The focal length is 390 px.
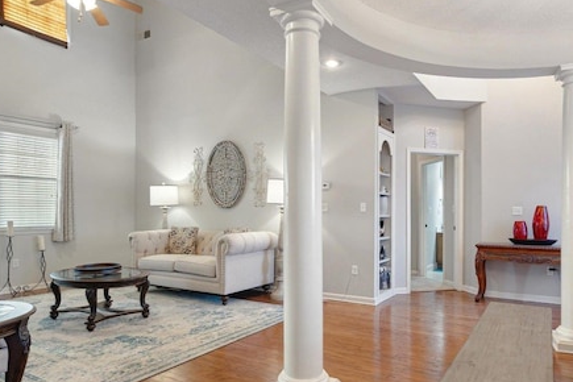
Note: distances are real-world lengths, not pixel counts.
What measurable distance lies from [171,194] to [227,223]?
103cm

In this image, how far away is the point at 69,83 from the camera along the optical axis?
637cm

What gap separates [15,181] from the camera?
18.9 feet

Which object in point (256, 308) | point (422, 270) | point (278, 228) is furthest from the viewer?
point (422, 270)

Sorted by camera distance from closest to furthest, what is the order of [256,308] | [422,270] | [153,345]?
[153,345] → [256,308] → [422,270]

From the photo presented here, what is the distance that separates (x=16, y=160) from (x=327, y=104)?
4359 millimetres

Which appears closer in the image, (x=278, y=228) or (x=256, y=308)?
(x=256, y=308)

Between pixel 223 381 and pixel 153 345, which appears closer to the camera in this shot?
pixel 223 381

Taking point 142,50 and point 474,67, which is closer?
point 474,67

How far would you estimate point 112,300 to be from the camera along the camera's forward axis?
484 centimetres

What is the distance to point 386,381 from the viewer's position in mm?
2451

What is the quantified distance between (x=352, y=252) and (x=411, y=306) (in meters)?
0.93

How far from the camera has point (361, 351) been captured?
301 cm

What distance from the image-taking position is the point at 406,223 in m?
5.13

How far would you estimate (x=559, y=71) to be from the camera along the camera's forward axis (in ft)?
9.88

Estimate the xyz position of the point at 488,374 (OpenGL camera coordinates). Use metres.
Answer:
(0.82, -0.75, -1.50)

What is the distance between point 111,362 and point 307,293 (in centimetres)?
167

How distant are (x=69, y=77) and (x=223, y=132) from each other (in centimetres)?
250

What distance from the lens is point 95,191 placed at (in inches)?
261

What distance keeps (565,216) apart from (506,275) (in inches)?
75.0

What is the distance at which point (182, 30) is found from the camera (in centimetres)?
672

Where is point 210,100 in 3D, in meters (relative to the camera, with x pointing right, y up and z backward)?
(-1.16, 1.39, -6.30)

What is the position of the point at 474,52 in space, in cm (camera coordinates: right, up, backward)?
(146, 107, -296)
